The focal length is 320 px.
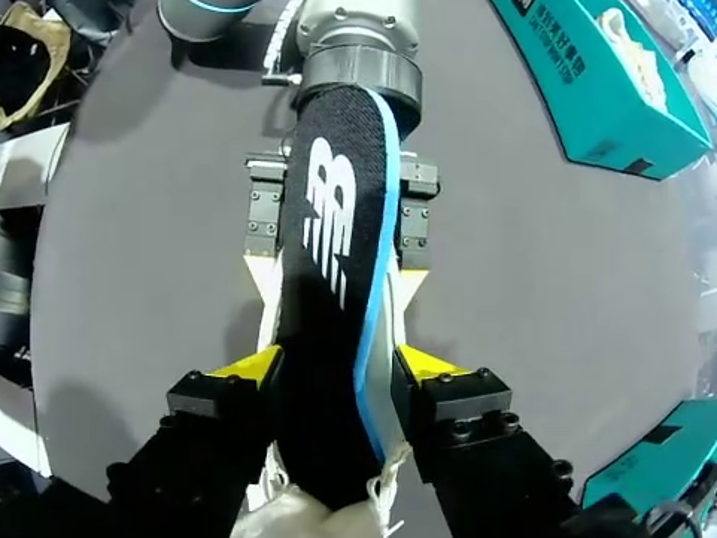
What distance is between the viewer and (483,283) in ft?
0.873

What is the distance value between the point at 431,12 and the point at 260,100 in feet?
0.974

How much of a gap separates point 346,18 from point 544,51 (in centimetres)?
31.7

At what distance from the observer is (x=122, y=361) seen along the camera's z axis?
0.693ft

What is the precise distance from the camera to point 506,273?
0.890ft

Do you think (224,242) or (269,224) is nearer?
(269,224)

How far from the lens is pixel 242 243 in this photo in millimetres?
245

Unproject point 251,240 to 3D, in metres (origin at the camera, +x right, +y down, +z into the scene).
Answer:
(-0.068, -0.017, 0.192)

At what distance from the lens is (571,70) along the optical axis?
0.263m

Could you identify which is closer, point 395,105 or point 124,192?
point 395,105

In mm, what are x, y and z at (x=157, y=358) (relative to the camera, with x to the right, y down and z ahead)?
(-164, 79, 218)

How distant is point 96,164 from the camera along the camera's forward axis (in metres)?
0.235

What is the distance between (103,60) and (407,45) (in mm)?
415

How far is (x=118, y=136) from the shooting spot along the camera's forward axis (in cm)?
24.4

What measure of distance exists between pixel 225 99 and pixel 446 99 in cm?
23.6

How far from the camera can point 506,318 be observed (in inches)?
10.37

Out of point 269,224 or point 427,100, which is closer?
point 269,224

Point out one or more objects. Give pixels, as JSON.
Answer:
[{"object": "insole", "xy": [330, 234]}]
